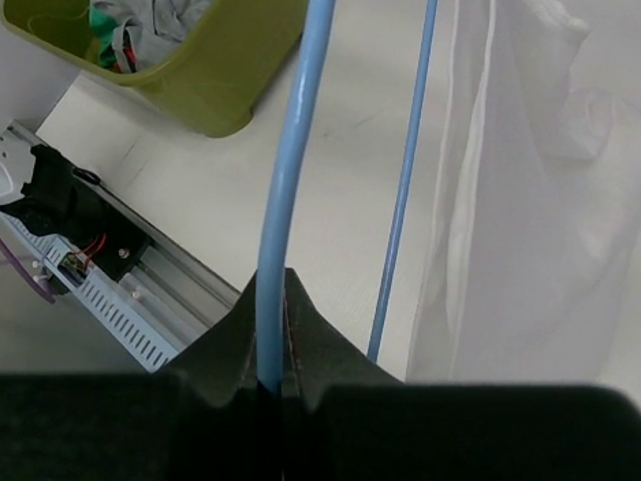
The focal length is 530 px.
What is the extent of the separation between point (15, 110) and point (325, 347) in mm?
924

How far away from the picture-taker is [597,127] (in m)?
0.502

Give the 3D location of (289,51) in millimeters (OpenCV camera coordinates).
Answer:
(-40, -241, 667)

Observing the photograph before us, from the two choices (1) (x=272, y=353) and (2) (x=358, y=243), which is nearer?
(1) (x=272, y=353)

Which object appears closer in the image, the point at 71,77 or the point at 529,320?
the point at 529,320

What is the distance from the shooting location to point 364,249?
0.546 m

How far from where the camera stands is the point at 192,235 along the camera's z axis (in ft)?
2.057

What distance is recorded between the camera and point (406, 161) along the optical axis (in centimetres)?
55.5

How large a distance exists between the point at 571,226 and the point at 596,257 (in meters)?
0.032

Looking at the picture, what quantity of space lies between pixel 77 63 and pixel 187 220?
0.217 metres

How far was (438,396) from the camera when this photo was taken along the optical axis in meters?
0.034

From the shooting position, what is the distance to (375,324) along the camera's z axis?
514 millimetres

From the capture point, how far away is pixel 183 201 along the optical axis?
0.651 meters

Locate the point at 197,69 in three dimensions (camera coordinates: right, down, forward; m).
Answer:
(-0.126, -0.176, 0.531)

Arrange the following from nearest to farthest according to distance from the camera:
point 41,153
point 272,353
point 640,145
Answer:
point 272,353, point 640,145, point 41,153

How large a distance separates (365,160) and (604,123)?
227 mm

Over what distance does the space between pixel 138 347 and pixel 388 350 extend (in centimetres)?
28.5

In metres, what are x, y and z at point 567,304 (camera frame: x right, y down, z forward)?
(0.203, 0.052, 0.458)

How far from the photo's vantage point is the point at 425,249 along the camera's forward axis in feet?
1.723

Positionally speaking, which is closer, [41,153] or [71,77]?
[41,153]

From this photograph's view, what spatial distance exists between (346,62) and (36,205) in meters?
0.392

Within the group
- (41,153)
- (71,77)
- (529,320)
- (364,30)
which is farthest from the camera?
(71,77)

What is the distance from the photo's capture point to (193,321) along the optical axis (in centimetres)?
58.3
